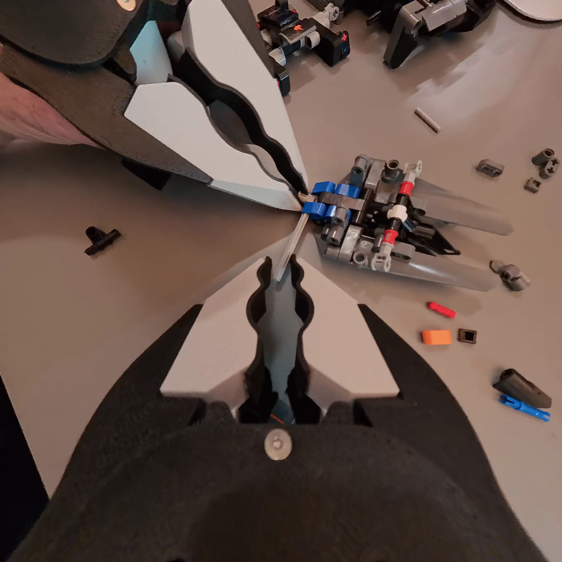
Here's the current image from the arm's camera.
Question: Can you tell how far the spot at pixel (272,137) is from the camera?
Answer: 12.6 cm

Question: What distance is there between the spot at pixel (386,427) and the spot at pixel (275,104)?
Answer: 14.5 cm

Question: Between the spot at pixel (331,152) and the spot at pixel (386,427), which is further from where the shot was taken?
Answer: the spot at pixel (331,152)

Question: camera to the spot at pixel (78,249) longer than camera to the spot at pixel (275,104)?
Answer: yes

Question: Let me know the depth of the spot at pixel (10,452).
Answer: 13.9 cm

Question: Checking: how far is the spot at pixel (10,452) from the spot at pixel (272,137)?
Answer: 23.6 cm

